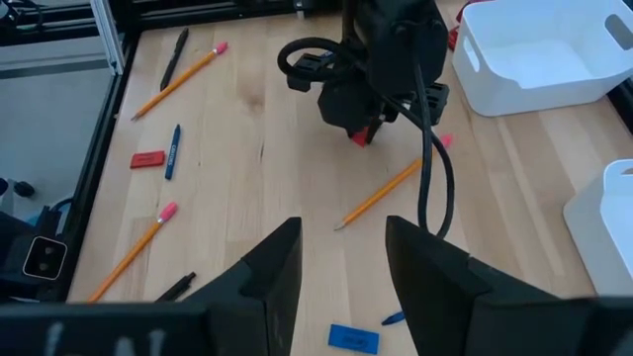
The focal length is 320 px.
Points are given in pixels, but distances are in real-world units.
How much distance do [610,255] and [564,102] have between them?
22.0 centimetres

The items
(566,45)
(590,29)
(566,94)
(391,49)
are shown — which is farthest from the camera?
(566,45)

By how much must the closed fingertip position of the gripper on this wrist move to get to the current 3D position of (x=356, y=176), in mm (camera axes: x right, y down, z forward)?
(40, -19, 307)

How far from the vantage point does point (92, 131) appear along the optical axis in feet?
1.662

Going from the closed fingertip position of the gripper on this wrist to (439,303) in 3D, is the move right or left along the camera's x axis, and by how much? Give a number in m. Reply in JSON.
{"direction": "right", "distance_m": 0.017}

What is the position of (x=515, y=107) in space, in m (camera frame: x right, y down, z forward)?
(0.263, -0.092, 0.422)

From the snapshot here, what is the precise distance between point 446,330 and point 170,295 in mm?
364

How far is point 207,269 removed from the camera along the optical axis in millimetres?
377

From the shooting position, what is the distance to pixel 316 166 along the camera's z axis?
0.428 m

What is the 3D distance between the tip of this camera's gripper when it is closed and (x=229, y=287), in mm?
55

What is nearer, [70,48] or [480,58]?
[480,58]

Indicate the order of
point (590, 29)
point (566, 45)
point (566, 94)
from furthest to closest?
point (566, 45)
point (590, 29)
point (566, 94)

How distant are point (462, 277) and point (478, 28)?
19.80 inches

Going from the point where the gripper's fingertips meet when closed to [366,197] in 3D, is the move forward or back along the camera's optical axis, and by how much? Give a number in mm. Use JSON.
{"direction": "forward", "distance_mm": 293}

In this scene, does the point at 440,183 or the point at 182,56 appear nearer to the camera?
the point at 440,183

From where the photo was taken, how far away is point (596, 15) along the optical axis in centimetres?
43.6

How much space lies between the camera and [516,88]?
386mm

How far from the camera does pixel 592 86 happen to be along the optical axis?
40.3 cm

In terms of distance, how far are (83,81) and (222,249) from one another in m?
0.430

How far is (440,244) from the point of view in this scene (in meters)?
0.084

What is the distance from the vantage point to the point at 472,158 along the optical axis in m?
0.413

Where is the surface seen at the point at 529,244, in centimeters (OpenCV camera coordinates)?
(24.0, 7.7, 35.9)

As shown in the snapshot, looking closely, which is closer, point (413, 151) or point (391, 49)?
point (391, 49)

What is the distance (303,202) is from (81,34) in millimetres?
550

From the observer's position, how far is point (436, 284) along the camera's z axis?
74 millimetres

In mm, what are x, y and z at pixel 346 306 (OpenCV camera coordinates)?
(32, 139, 346)

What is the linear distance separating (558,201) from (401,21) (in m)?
0.307
